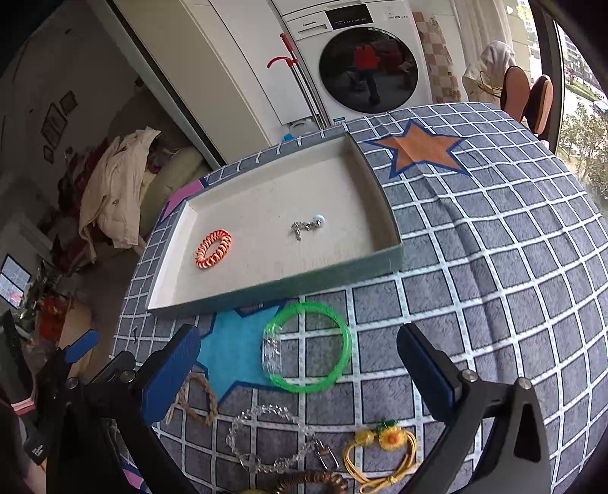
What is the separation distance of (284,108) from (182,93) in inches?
22.43

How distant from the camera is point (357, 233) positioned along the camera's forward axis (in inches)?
8.81

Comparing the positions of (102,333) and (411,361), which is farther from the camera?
(102,333)

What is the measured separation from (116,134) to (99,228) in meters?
0.705

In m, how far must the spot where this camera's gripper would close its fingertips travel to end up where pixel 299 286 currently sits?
0.068

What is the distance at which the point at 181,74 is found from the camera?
66.2cm

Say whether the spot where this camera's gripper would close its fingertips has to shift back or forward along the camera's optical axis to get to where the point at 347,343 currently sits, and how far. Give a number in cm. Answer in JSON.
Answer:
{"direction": "forward", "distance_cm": 3.0}

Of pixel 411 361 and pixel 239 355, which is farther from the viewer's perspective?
pixel 239 355

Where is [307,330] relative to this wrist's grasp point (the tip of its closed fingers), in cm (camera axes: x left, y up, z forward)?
(-0.7, -2.3, 6.1)

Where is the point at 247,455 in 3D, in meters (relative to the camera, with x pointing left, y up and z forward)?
(0.042, -0.163, 0.141)

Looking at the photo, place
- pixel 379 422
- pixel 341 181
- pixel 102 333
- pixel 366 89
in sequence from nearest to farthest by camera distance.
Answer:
pixel 379 422 < pixel 341 181 < pixel 366 89 < pixel 102 333

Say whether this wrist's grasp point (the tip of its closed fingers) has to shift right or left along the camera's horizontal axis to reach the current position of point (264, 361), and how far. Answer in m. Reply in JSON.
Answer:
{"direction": "left", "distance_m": 0.028}

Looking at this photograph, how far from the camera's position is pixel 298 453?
13.1cm

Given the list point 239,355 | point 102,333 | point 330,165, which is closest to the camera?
point 239,355

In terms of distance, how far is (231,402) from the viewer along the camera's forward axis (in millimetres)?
175

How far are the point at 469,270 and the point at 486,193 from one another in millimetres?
104

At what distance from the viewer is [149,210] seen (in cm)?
88.0

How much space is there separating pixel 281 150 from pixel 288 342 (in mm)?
336

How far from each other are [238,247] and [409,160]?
24.4 cm

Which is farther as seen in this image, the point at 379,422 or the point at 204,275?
the point at 204,275

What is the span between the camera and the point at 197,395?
191 mm

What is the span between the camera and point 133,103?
3.227 feet

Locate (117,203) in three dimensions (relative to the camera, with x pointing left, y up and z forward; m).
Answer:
(0.843, 0.261, 0.834)

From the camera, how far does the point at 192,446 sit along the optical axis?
6.21 inches

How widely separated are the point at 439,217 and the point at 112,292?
1899 mm

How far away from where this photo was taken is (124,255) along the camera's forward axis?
104.2 cm

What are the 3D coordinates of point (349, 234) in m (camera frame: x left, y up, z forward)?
(-0.051, 0.025, 0.227)
